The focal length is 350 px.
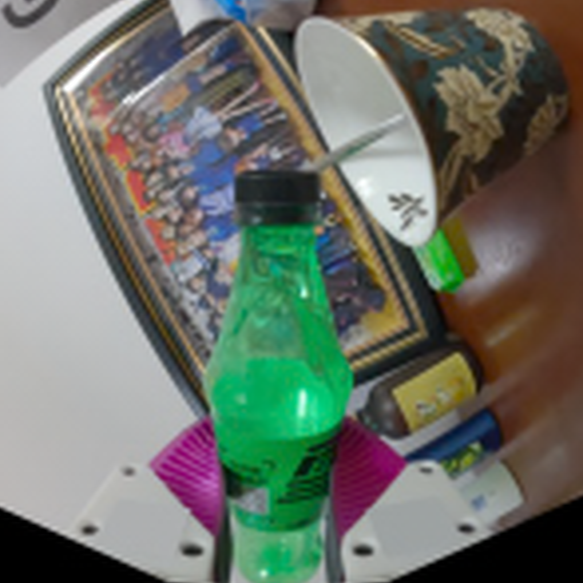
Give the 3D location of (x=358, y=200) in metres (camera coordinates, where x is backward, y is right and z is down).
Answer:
(-0.378, 0.077, -0.102)

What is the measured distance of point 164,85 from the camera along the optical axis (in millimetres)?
374

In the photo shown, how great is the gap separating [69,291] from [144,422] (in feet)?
0.836

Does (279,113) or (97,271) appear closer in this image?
(279,113)

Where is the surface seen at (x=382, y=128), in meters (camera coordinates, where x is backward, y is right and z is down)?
(-0.142, 0.042, -0.073)

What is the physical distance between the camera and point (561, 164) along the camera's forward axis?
0.382ft

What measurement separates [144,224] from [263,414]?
0.403 meters

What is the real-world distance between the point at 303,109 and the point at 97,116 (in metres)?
0.302

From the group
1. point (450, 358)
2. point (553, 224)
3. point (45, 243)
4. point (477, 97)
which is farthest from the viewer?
point (45, 243)

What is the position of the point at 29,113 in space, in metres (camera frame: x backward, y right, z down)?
(-0.433, -0.482, -0.327)

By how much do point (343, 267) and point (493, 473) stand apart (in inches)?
13.84

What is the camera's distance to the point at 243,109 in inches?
14.59

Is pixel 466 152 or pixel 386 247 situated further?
pixel 386 247

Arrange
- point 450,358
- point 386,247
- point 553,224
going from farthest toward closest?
1. point 386,247
2. point 450,358
3. point 553,224

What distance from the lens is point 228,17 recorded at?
22.1 cm

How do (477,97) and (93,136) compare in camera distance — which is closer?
(477,97)

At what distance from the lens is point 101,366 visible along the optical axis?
509 millimetres

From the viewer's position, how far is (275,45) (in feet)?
1.106

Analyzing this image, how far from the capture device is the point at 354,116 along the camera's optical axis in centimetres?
14.7

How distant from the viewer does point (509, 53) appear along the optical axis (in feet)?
0.256

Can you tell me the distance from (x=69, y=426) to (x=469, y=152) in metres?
0.723

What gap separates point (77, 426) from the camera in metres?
0.532

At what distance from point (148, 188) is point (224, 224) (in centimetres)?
11.9
